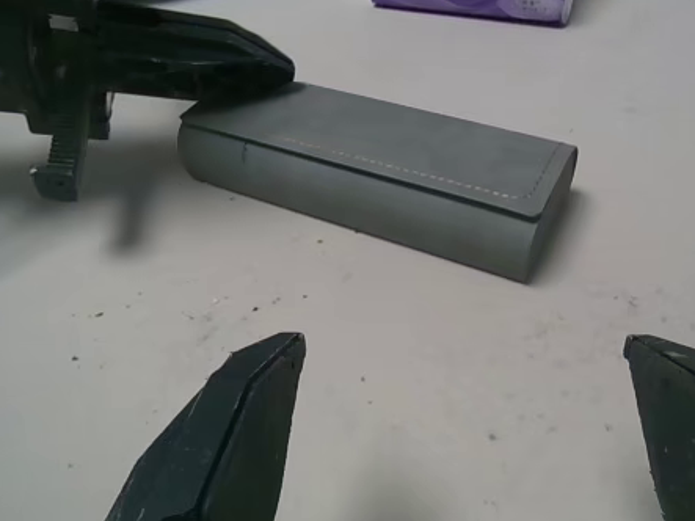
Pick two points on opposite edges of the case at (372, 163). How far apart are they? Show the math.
Actual size ≈ 5.3 cm
Opposite edges: (353, 230), (390, 103)
Size in pixels = sqrt((390 - 353)^2 + (230 - 103)^2) = 132 px
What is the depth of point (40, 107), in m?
0.214
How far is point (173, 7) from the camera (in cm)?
37.6
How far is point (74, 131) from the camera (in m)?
0.207
